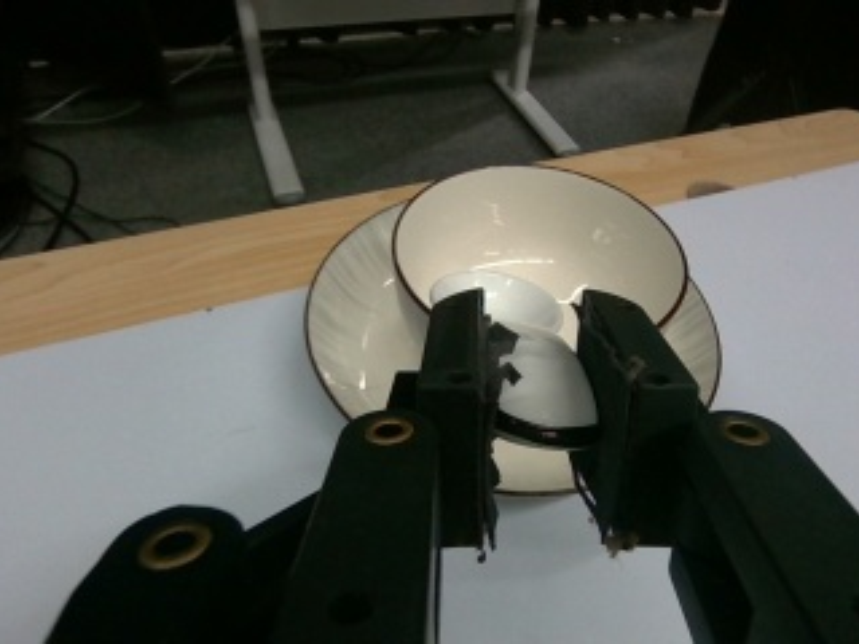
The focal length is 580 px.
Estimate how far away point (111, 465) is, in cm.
22.9
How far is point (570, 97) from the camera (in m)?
1.84
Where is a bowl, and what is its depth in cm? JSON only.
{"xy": [538, 224], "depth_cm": 27.0}
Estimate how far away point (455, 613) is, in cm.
20.2
